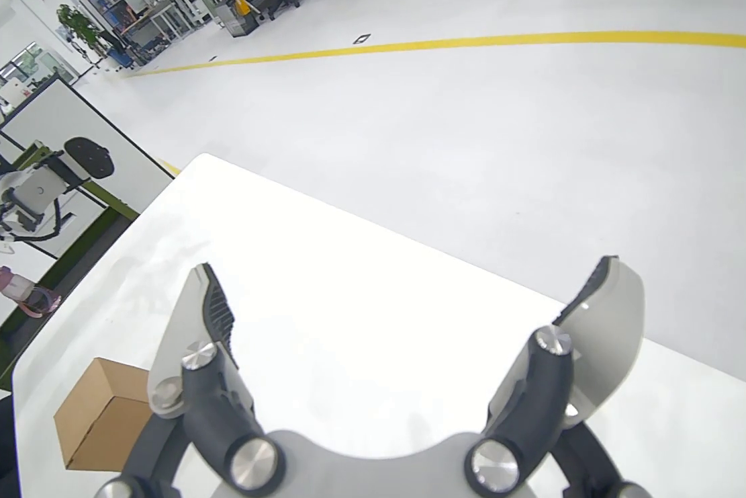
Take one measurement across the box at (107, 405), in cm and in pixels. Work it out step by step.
Actual span: about 11.0 cm
Edge pixels: (73, 469), (129, 365)
Span in the image = sqrt((129 - 73)^2 + (469 - 365)^2) = 118 px
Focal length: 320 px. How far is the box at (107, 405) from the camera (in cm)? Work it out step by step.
Depth = focal length * actual span / span in the image = 320 * 11.0 / 118 = 29.8 cm
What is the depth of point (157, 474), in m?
0.064
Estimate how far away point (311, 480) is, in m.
0.055
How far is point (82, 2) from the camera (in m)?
4.007
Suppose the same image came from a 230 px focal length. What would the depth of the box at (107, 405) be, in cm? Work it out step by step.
Depth = focal length * actual span / span in the image = 230 * 11.0 / 118 = 21.4 cm
